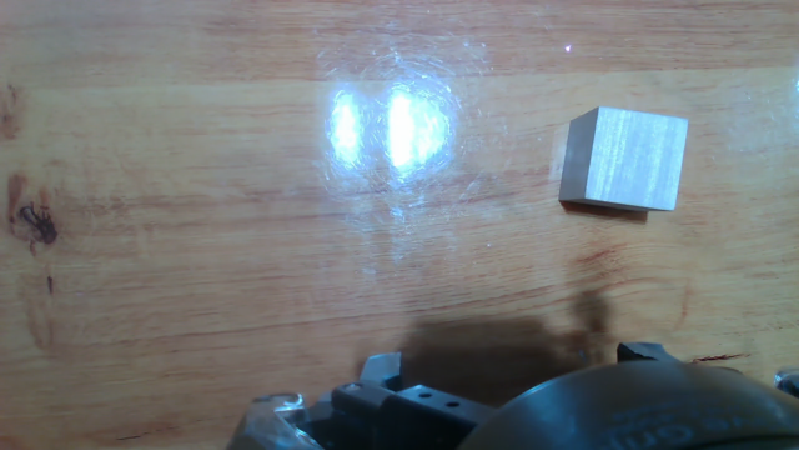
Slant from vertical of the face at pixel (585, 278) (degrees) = 90
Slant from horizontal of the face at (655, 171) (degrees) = 1
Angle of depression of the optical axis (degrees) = 88
